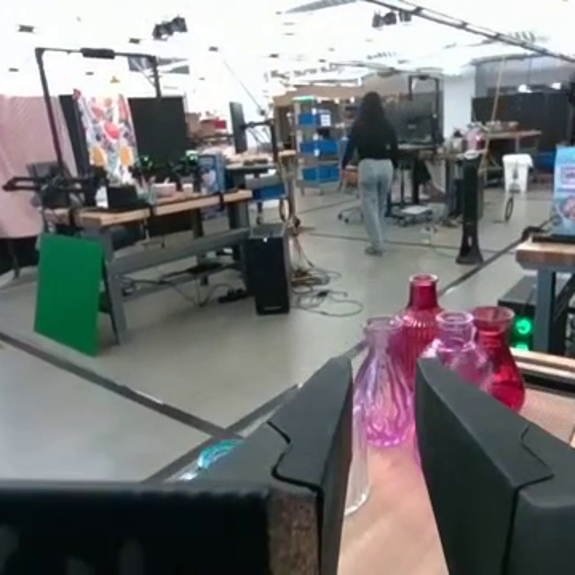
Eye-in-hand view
Input: What is the separation between the fingertips and the red vase at x=419, y=318, in centimetres? A rough figure will do.
Output: About 39 cm
Input: Measure how far the purple vase at x=382, y=396 sits above or below the gripper's centerline in the wrist view. Answer in centimetres. A rough figure will do.
Output: Down 18 cm
Input: What's the camera depth reading for the purple vase at x=382, y=396, in centimetres? A rough figure will do.
Output: About 44 cm
